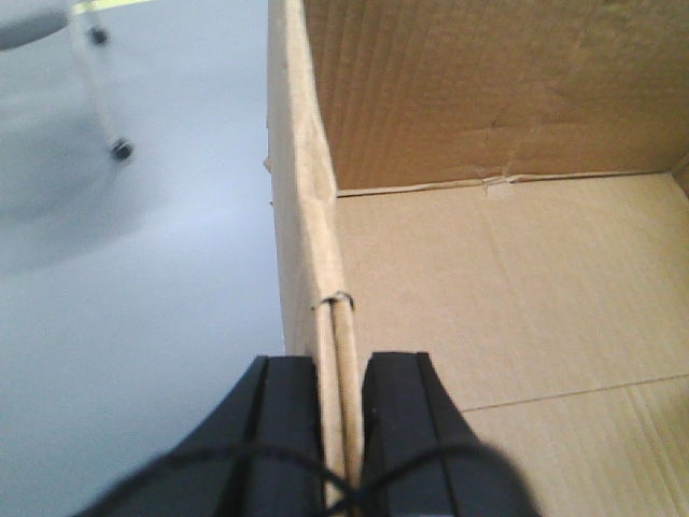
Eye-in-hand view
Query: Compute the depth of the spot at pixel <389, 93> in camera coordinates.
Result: about 11.3 inches
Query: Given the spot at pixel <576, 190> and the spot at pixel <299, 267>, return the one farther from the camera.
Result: the spot at pixel <576, 190>
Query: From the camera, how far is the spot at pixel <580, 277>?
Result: about 13.4 inches
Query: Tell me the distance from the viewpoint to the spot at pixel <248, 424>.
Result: about 3.6 inches
